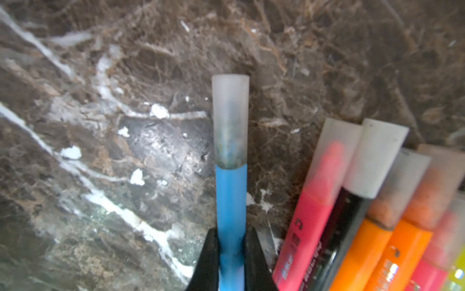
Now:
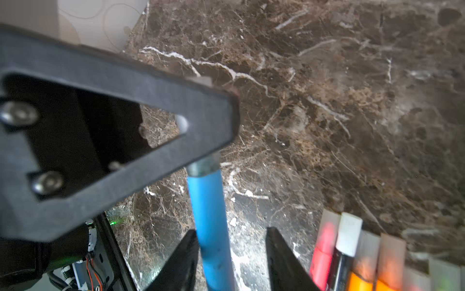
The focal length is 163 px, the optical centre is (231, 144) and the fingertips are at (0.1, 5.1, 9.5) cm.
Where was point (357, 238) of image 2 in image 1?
[390, 166]
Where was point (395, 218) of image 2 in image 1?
[448, 113]
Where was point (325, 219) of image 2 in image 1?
[329, 137]
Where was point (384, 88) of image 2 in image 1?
out of view
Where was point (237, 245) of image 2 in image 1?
[155, 216]
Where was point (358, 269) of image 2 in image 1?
[377, 213]
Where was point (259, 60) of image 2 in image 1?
out of view
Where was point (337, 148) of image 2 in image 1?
out of view
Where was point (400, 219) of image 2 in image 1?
[456, 114]
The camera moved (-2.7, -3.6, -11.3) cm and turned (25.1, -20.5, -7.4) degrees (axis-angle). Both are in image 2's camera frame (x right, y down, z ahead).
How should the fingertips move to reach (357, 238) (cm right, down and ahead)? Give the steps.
In image 1: (390, 166)
Lens distortion: small
Without the rotation = (390, 166) rotated by (-25.1, 20.5, 7.4) degrees = (677, 370)
Shift in x = 677 - 357 = 320 px
Pixels from centre = 677 - 231 = 446 px
Depth = (focal length × move right - pixels from centre × move ahead) / shift = (163 × (-2.7) - 446 × (-11.3)) / 320 = (-440.1 - (-5039.8)) / 320 = 4599.7 / 320 = 14.4 cm
Right of the camera ≈ 11.2 cm
Down from the camera ≈ 7.8 cm
Offset = (right, down, depth) - fingertips = (11.2, 7.8, 14.4) - (0.1, 5.1, 9.5) = (11.1, 2.7, 4.9) cm
If I closed now, would that point be between the fingertips? no
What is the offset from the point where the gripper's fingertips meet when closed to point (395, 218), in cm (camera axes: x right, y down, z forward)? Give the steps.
In image 1: (448, 113)
Lens distortion: small
Without the rotation = (448, 113) rotated by (-25.1, 20.5, 7.4) degrees = (829, 267)
Shift in x = 829 - 395 = 434 px
Pixels from centre = 829 - 231 = 598 px
Depth = (focal length × move right - pixels from centre × move ahead) / shift = (163 × (-2.7) - 598 × (-11.3)) / 434 = (-440.1 - (-6757.4)) / 434 = 6317.3 / 434 = 14.6 cm
Right of the camera ≈ 14.8 cm
Down from the camera ≈ 6.2 cm
Offset = (right, down, depth) - fingertips = (14.8, 6.2, 14.6) - (0.1, 5.1, 9.5) = (14.7, 1.1, 5.1) cm
If I closed now, would that point be between the fingertips? no
